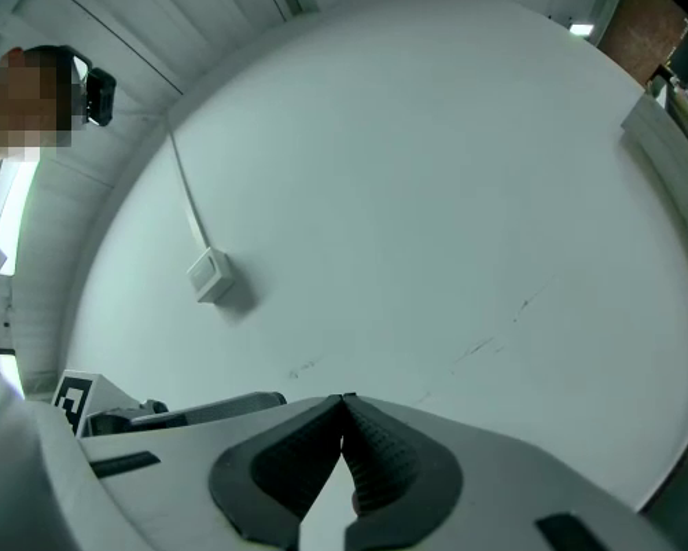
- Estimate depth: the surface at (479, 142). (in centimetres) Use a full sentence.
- From where the picture was taken, the surface at (479, 142) is about 32.9 cm away.
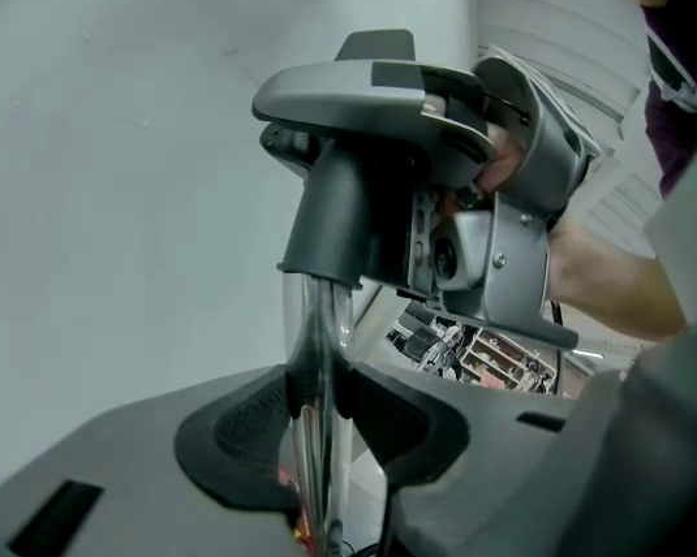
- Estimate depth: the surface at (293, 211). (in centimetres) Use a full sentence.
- From where the picture was taken, the surface at (293, 211) is about 28.2 cm away.
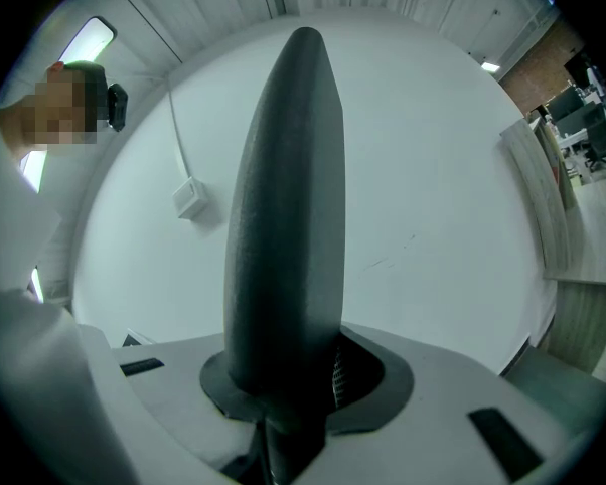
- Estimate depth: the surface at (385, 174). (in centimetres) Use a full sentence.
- From where the picture was taken, the surface at (385, 174) is about 32.0 cm away.
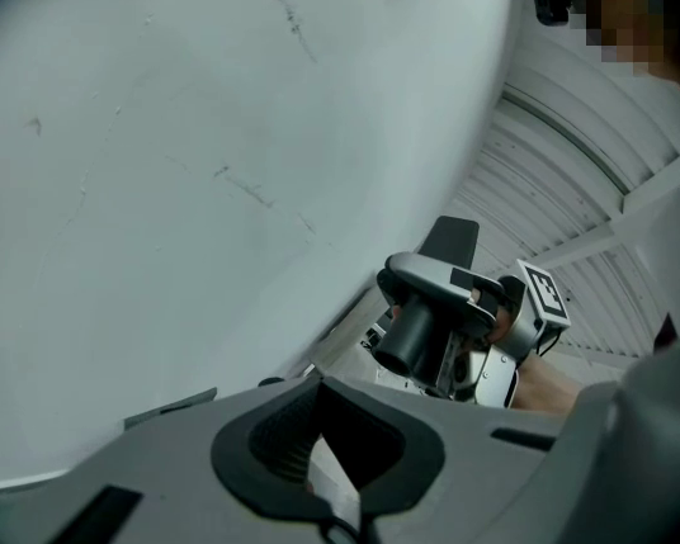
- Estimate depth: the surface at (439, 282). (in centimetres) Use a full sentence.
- From where the picture was taken, the surface at (439, 282) is about 15.0 cm away.
